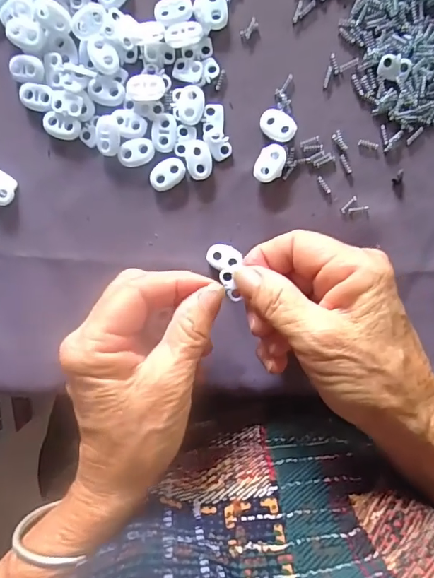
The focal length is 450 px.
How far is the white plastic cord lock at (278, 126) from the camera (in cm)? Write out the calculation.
Opposite edges: (261, 114), (294, 137)
Physical span ≈ 2.3 cm
Span in pixels = √((294 - 261)² + (137 - 114)²) = 40 px
Depth = focal length × physical span / span in pixels = 450 × 2.3 / 40 = 25.9 cm
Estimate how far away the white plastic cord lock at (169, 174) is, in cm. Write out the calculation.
Opposite edges: (150, 184), (183, 162)
Physical span ≈ 2.4 cm
Span in pixels = √((183 - 150)² + (184 - 162)²) = 40 px
Depth = focal length × physical span / span in pixels = 450 × 2.4 / 40 = 27.0 cm
